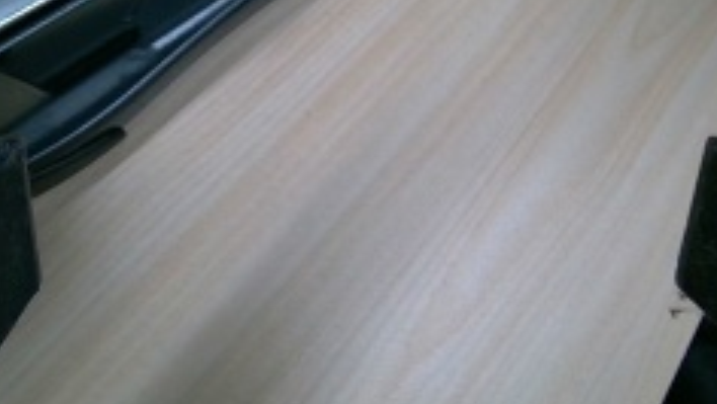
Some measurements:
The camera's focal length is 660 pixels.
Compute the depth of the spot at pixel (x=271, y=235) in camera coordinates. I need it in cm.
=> Looks like 17.8 cm.
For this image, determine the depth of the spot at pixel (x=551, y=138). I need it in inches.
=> Depth: 8.6 in.
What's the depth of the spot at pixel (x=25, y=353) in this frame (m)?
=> The depth is 0.150 m.
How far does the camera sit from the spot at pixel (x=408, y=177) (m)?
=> Roughly 0.196 m from the viewpoint.
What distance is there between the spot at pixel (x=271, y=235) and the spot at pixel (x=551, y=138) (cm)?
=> Somewhere around 9.9 cm.
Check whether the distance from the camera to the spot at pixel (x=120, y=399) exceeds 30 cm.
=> no
